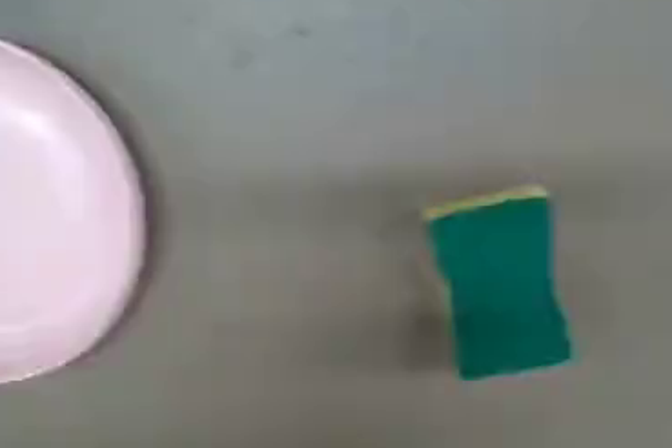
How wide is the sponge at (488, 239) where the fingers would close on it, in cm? Somewhere near 6.0 centimeters.
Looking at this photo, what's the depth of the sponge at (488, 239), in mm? 394 millimeters or so.
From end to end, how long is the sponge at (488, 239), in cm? My estimate is 10.2 centimeters.
